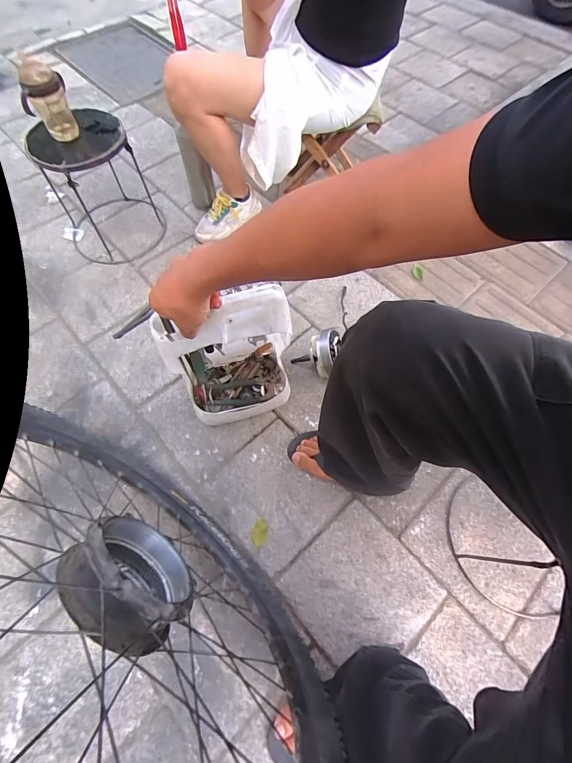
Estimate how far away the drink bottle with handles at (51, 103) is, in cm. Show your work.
Edges: (22, 53), (65, 142)
Actual size ≈ 22.0 cm
Size in pixels = √((65 − 22)² + (142 − 53)²) = 99 px
Focal length ≈ 350 px
Depth = focal length × actual size / size in pixels = 350 × 22.0 / 99 = 77.8 cm
